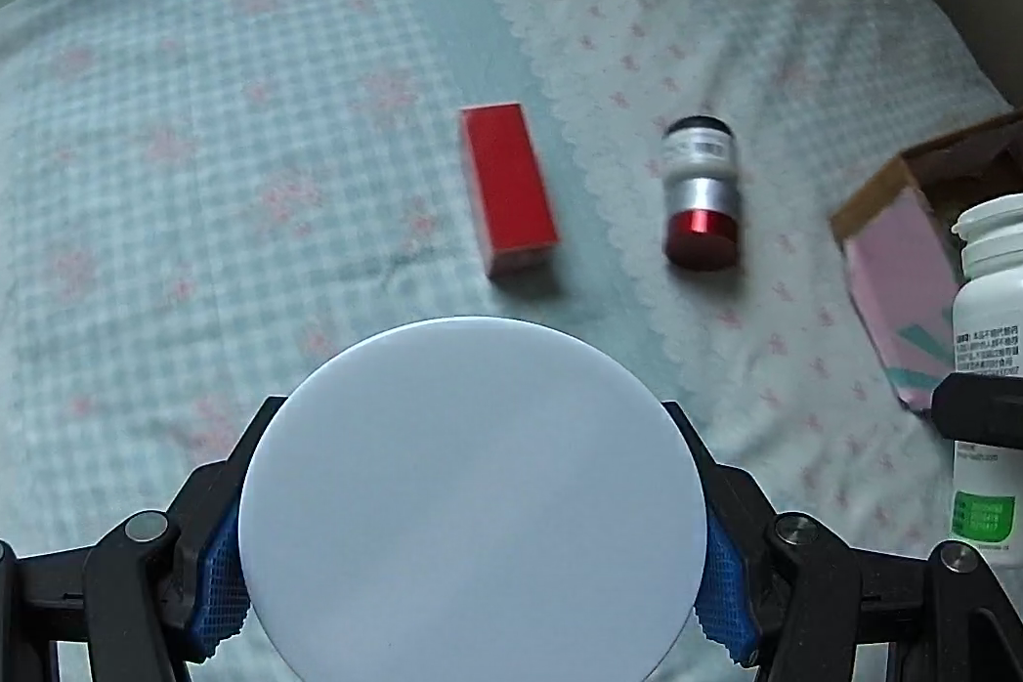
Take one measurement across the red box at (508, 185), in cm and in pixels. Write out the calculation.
True size ≈ 4.5 cm
Edge pixels: (470, 194), (542, 178)
Size in the image = sqrt((542 - 470)^2 + (194 - 178)^2) = 74 px
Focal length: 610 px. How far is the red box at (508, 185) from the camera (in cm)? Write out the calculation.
Distance from the camera = focal length * true size / size in the image = 610 * 4.5 / 74 = 37.1 cm
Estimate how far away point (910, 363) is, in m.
0.344
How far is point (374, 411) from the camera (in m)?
0.081
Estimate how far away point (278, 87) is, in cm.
42.4
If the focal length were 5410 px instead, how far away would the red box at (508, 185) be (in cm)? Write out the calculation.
Distance from the camera = focal length * true size / size in the image = 5410 * 4.5 / 74 = 329.0 cm
